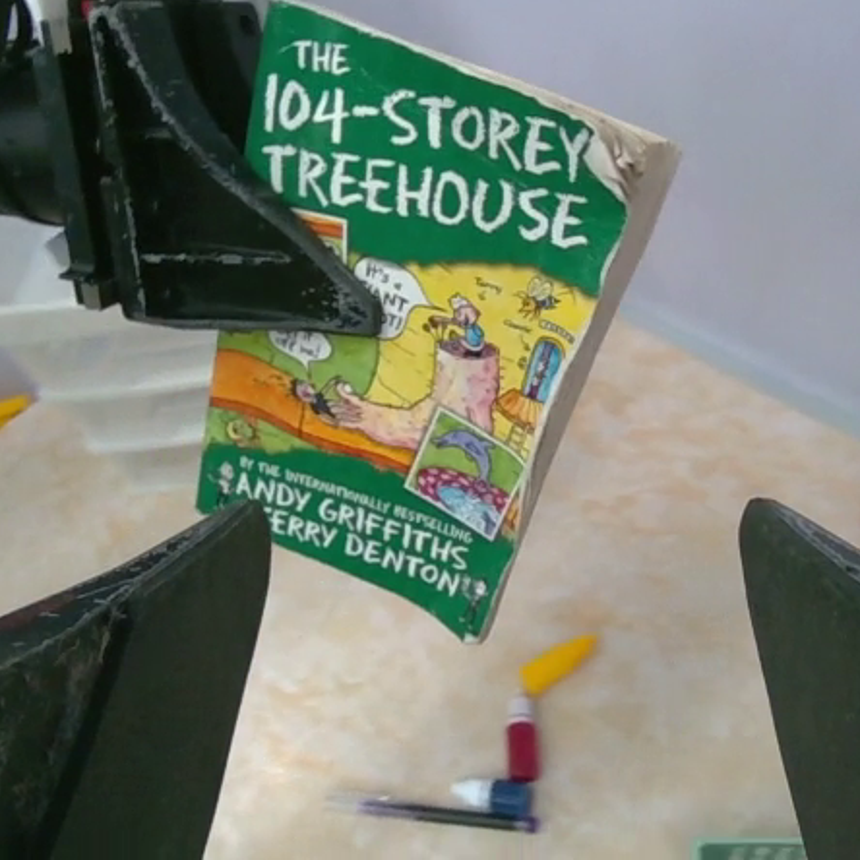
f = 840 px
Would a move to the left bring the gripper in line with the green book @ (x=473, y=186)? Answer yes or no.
Yes.
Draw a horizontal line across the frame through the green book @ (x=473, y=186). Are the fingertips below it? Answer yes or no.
Yes.
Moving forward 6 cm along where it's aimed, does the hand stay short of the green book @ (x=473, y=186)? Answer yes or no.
Yes.
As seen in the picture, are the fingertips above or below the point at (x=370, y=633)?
Above.
